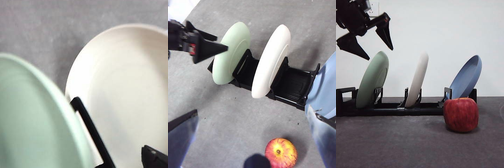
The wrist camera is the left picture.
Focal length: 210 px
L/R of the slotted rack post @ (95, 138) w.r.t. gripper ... right
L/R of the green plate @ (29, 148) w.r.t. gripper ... left
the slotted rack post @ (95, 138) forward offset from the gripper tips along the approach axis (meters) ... 0.135
